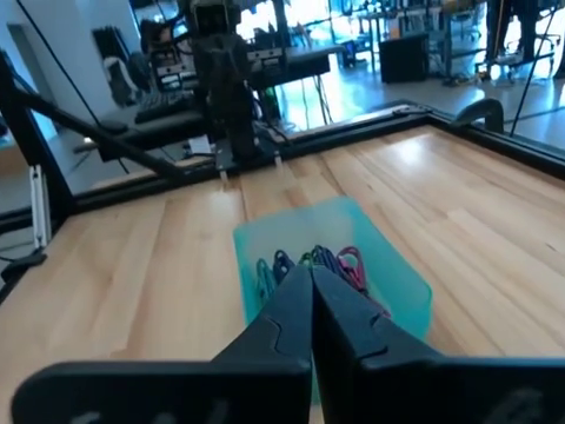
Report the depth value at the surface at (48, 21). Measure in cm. 412 centimeters.
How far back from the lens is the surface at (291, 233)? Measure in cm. 40 centimeters.
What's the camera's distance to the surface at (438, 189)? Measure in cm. 52 centimeters.
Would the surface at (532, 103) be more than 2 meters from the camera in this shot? Yes.
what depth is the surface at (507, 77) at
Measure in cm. 410 centimeters.
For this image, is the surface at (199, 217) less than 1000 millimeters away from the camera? Yes.
